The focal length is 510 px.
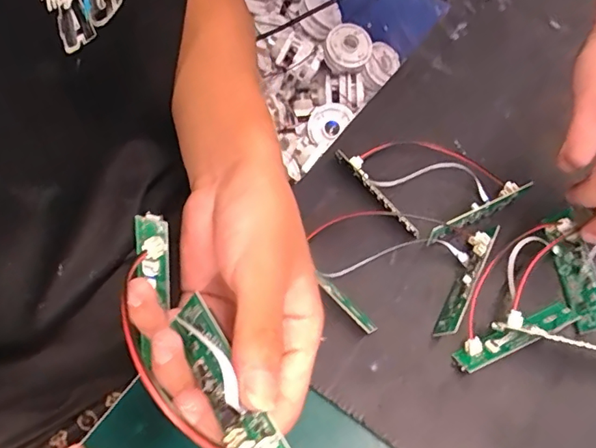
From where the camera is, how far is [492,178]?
1.168ft

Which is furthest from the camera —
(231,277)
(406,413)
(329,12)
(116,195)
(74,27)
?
(329,12)

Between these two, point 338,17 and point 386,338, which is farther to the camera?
point 338,17

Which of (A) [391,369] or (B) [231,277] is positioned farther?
(A) [391,369]

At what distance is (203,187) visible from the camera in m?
0.268

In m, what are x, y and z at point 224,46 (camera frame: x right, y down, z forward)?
(-0.049, -0.118, 0.339)

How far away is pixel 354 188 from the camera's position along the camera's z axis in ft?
1.214

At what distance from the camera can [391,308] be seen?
0.330m

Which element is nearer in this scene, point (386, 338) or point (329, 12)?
point (386, 338)

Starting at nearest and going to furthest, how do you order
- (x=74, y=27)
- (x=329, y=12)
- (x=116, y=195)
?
(x=74, y=27) → (x=116, y=195) → (x=329, y=12)

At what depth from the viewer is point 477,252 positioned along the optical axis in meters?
0.331

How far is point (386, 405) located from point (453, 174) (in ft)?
0.559

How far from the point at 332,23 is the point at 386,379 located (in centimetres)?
63.9

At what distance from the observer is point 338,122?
29.27 inches

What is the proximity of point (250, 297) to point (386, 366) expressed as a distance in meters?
0.135

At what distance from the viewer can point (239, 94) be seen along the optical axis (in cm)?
30.8

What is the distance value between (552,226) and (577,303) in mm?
52

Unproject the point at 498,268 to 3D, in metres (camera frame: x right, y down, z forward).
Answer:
(0.130, 0.029, 0.332)

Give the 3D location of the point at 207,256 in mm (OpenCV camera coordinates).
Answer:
(-45, 16, 257)

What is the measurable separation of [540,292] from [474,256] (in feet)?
0.219

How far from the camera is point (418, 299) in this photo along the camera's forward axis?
329 mm

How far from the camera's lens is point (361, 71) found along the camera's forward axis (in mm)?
812

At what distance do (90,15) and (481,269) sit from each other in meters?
0.263
